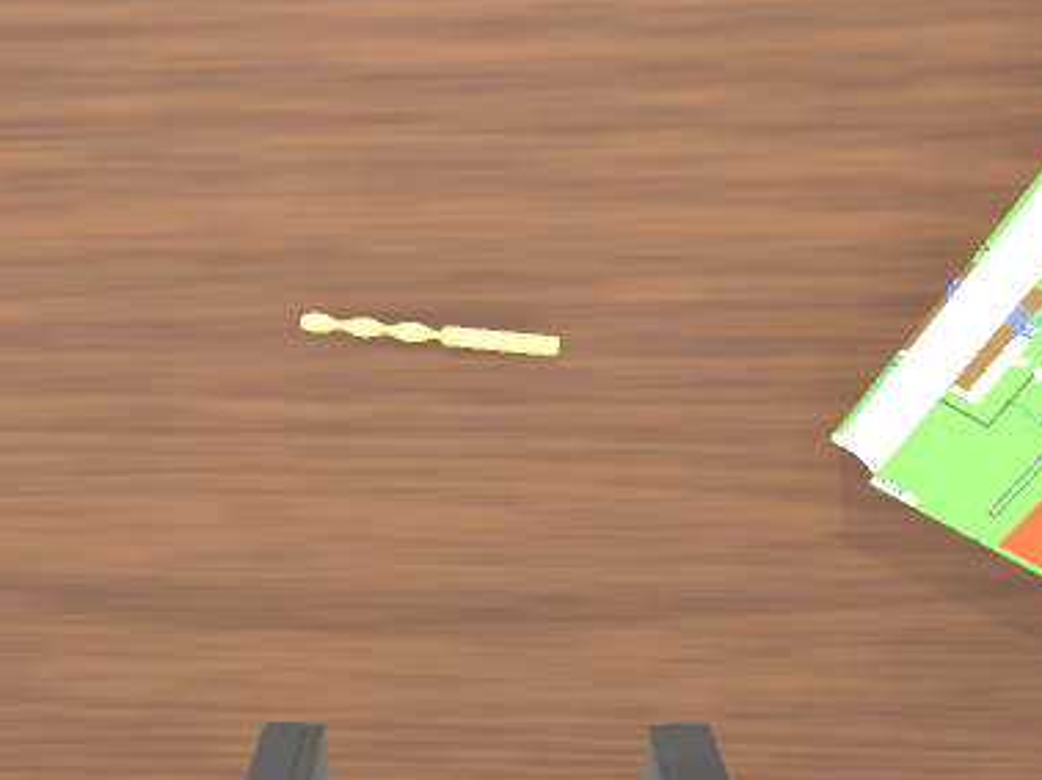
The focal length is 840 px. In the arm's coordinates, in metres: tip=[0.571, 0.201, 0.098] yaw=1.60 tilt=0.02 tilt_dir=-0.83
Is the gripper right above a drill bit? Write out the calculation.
Drill bit: at (445, 334)
Spot straight below the gripper: (491, 445)
Offset right in the image ≈ -0.011 m
Offset up in the image ≈ 0.033 m
Image right, in the arm's axes = (cos(yaw), sin(yaw)) = (cos(1.60), sin(1.60)) = (-0.029, 1.000)
Image up, in the arm's axes = (-sin(yaw), cos(yaw)) = (-1.000, -0.029)
Move = offset right * image right + offset up * image up = -0.011 * (-0.029, 1.000) + 0.033 * (-1.000, -0.029) = (-0.033, -0.012) m
New position = tip + move = (0.571, 0.201) + (-0.033, -0.012) = (0.538, 0.189) m
Distance to move = sqrt((-0.033)^2 + (-0.012)^2) = 0.035 m
Lined up (within 0.02 m)? 0.035 >= 0.02, so no
